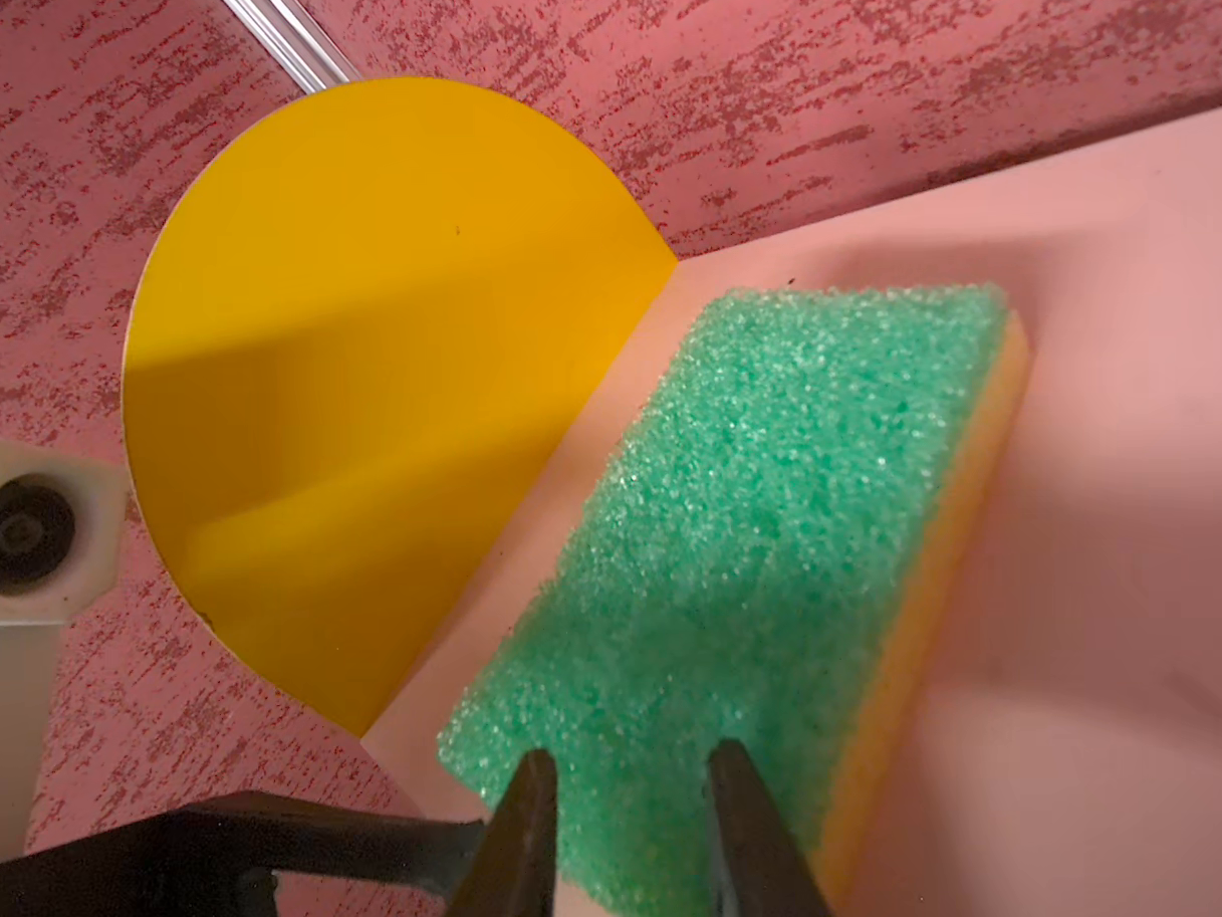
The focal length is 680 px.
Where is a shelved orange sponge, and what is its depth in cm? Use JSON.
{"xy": [738, 607], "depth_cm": 11.4}
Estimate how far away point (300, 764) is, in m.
0.55
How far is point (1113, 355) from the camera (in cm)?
12.5
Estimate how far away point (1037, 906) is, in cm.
8.3
